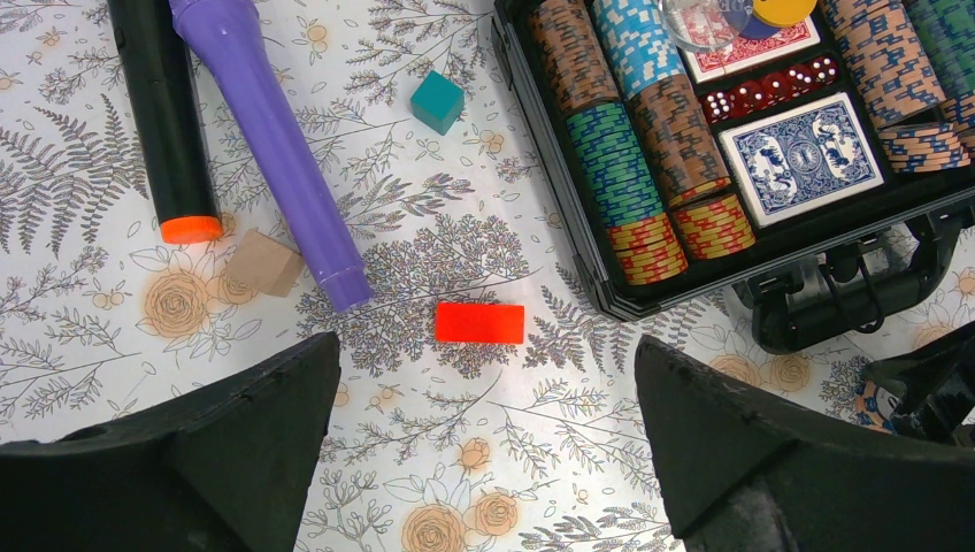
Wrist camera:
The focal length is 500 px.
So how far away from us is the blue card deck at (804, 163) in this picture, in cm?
31.1 centimeters
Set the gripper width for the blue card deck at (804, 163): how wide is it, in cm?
6.3 centimeters
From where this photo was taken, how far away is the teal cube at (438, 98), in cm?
30.9 centimeters
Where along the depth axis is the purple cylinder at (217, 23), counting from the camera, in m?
0.289 meters
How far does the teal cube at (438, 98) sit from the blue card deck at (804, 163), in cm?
23.5 centimeters
